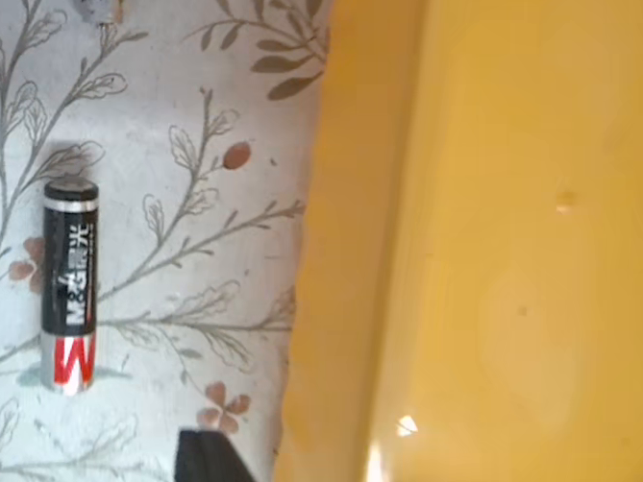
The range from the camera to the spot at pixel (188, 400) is 0.183 m.
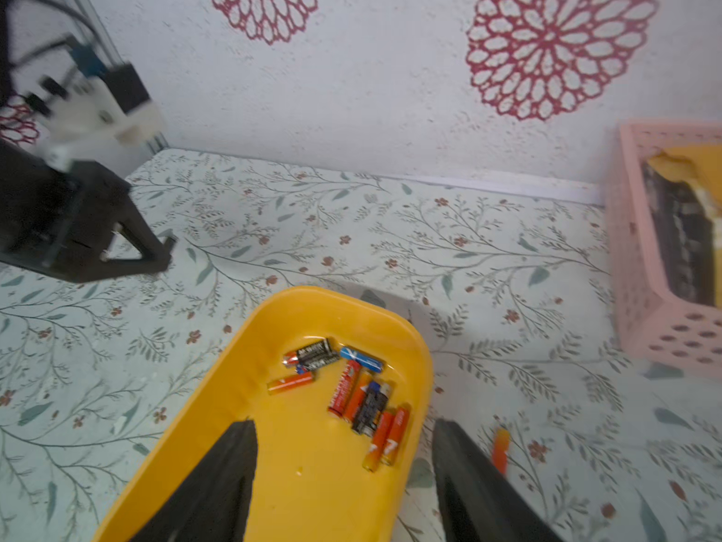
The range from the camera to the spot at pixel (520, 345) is 0.308 m.
